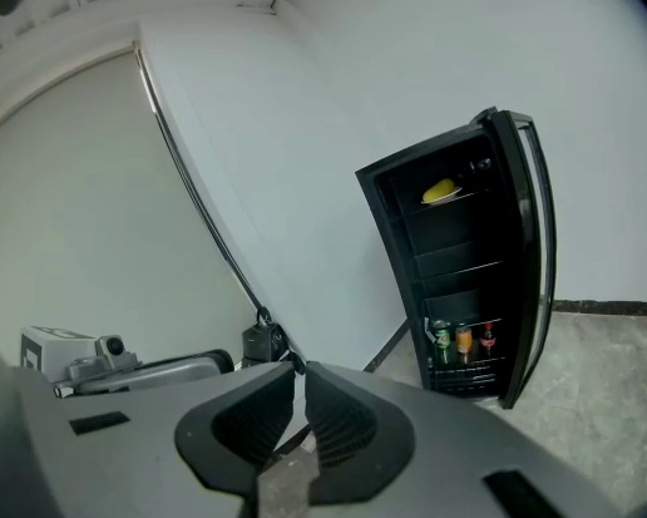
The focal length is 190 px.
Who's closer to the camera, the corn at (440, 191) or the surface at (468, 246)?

The corn at (440, 191).

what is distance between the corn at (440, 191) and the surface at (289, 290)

Around 68.7 centimetres.

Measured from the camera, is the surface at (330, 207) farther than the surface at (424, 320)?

Yes.

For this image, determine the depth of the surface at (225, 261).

Around 81.9 centimetres.

